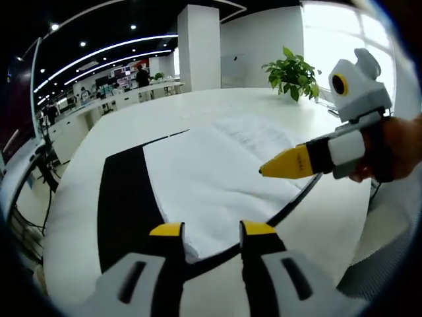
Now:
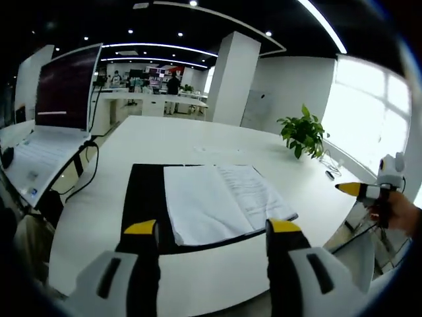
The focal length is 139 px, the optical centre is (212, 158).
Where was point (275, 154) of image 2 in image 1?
[270, 102]
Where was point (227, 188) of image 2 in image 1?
[236, 144]
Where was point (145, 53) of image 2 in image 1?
[105, 59]
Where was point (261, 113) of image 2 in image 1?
[239, 76]
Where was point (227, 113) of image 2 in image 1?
[204, 85]
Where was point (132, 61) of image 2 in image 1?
[95, 72]
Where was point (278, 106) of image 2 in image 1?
[254, 64]
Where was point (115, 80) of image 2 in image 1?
[85, 97]
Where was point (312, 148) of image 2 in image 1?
[307, 89]
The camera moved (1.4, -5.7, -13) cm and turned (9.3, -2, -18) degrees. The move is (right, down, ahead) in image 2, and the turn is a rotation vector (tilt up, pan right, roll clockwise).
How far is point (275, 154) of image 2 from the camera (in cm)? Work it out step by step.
Same point in image 1: (270, 102)
Lens distortion: too large to triangulate
Depth by eye ≈ 83.7 cm
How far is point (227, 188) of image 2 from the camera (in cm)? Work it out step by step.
Same point in image 1: (236, 144)
Lens distortion: small
Corrected for the turn = (236, 144) rotated by (-9.3, 2, 18) degrees = (241, 175)
Shift in x = 241 − 227 = 14 px
Pixels from centre = 241 − 212 = 29 px
Depth = (focal length × move right − pixels from centre × move ahead) / shift = (139 × 1.4 − 29 × (-13)) / 14 = (194.6 − (-377)) / 14 = 571.6 / 14 = 40.8 cm
